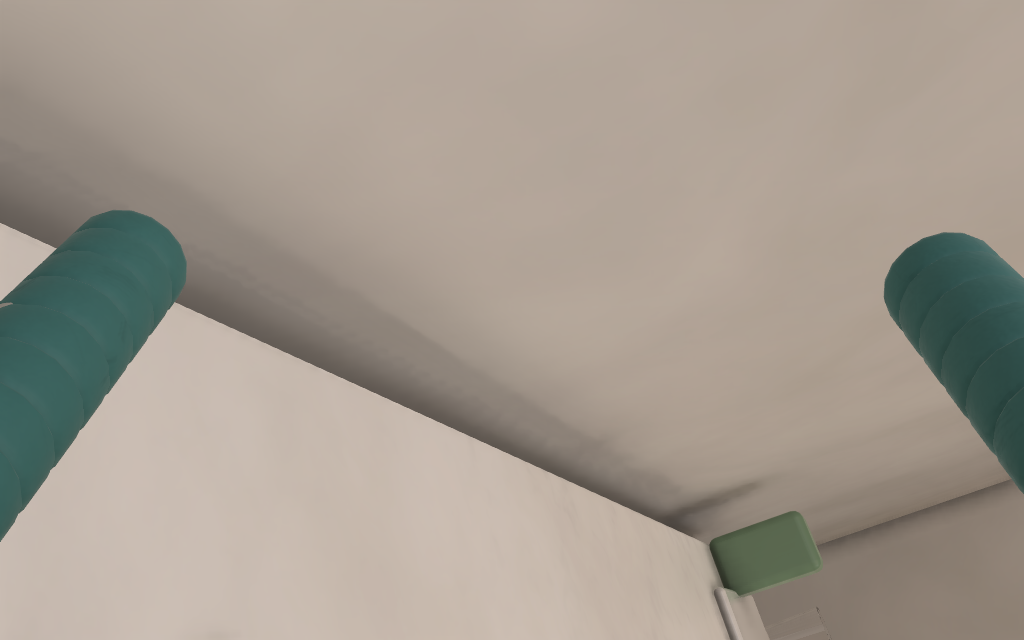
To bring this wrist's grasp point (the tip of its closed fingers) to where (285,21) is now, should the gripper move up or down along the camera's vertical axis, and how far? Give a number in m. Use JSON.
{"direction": "up", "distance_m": 0.117}

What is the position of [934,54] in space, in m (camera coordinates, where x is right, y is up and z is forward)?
(0.198, 0.125, 0.423)

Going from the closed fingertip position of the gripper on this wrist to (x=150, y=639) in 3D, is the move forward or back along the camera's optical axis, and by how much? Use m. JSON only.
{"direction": "forward", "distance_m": 0.126}

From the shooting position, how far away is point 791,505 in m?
1.464

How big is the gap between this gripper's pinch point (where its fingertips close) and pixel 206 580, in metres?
0.197

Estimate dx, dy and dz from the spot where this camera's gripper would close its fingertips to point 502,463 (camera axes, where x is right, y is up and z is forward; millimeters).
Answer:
(-9, -76, 460)

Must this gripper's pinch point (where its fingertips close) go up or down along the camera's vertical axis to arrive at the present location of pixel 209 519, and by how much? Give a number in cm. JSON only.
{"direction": "down", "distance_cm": 4.9}

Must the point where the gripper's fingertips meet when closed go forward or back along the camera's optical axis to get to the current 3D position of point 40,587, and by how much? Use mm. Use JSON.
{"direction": "forward", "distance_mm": 100}

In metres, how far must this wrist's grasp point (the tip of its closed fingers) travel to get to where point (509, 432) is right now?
0.620

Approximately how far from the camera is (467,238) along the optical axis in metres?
0.455

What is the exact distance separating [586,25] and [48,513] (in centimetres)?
24.5

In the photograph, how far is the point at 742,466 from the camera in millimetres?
1103

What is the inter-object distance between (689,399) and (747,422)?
0.154 metres

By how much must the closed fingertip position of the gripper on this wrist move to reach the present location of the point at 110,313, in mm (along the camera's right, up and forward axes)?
(-44, 18, -35)

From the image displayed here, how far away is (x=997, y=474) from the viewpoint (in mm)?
1824

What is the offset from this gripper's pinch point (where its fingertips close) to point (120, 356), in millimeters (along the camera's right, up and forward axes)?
(-43, 14, -35)

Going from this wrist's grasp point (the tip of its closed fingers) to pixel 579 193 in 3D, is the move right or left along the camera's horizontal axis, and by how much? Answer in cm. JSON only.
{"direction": "right", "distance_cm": 3.1}

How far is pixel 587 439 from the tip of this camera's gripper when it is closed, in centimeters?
70.3

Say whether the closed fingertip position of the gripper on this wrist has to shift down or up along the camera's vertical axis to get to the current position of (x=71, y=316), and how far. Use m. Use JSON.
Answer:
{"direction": "up", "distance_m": 0.018}

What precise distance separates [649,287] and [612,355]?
0.325 ft
